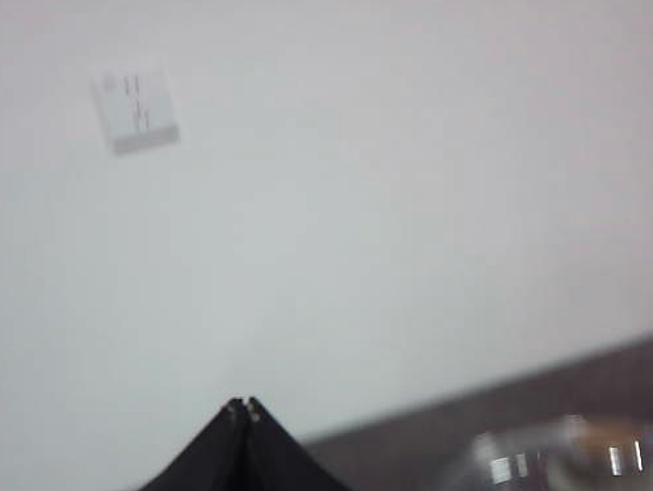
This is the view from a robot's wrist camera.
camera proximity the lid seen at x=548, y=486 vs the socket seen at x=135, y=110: The lid
